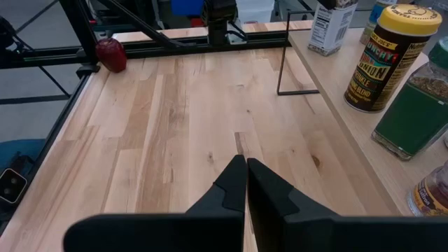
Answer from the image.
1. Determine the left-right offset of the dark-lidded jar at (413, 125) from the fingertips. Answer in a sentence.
To be in line with the dark-lidded jar at (413, 125), the fingertips should slide 15.8 centimetres to the right.
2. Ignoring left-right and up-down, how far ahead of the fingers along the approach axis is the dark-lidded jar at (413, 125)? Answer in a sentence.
The forward offset of the dark-lidded jar at (413, 125) from the gripper's fingertips along the gripper's axis is 9.4 centimetres.
